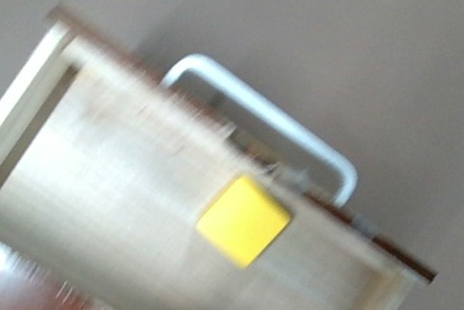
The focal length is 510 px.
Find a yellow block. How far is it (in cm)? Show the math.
Pixel: (245, 219)
Opposite edges: (218, 248), (267, 194)
Size in pixels = √((267 - 218)² + (248 - 194)²) = 73 px
Real size ≈ 5.4 cm
Distance = focal length · real size / size in pixels = 510 · 5.4 / 73 = 37.7 cm
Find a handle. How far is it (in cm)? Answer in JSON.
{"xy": [340, 166], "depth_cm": 41.1}
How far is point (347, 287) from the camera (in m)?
0.429
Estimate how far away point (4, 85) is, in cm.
50.1
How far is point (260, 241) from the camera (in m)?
0.372
